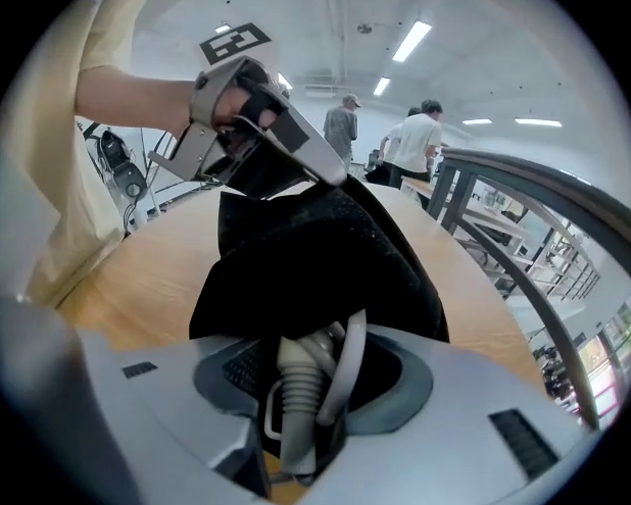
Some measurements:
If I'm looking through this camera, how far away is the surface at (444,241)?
about 30.9 cm

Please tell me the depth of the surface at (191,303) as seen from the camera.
about 13.9 cm

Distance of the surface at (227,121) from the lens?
about 8.9 cm

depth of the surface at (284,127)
about 9.1 cm

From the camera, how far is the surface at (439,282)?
about 20.3 cm

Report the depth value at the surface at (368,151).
about 430.9 cm

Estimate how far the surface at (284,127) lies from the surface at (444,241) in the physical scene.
about 40.4 cm

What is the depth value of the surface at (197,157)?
about 9.2 cm

